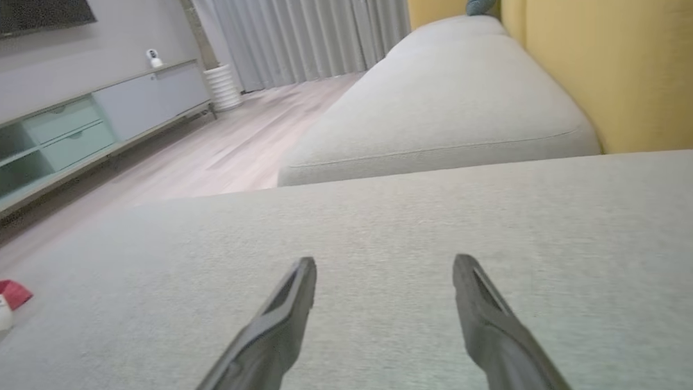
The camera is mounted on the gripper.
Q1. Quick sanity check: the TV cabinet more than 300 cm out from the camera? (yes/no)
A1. no

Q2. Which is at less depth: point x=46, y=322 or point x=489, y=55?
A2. The nearer one is point x=46, y=322.

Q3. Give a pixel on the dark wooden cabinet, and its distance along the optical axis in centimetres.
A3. I can't find the dark wooden cabinet in this picture.

